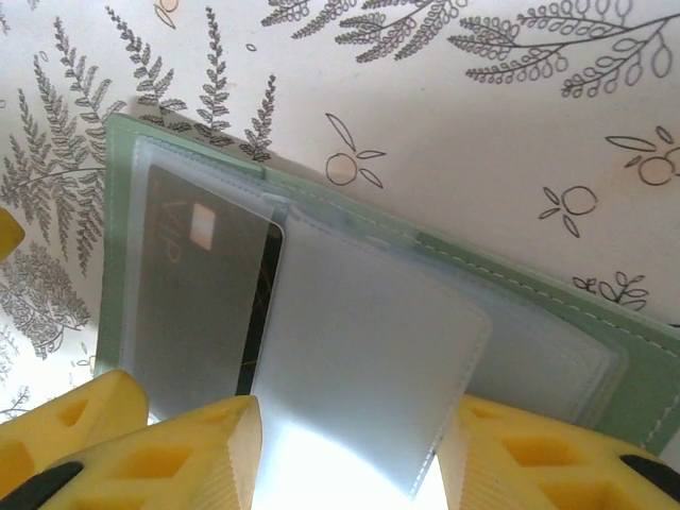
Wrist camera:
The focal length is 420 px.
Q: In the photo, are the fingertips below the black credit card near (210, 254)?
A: Yes.
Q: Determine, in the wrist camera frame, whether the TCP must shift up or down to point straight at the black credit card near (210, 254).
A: Should be up.
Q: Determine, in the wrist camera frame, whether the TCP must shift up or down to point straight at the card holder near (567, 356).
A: Should be up.
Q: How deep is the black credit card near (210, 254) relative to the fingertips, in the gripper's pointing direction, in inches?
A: Roughly 1.4 inches ahead of the tips.
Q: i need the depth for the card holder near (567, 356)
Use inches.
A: It's roughly 3.2 inches from the lens.
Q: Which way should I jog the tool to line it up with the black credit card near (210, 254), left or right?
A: left
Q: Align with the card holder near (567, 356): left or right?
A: That's right.
